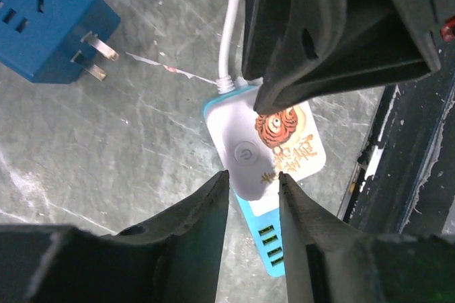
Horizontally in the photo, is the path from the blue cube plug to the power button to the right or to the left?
right
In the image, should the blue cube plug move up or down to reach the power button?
down
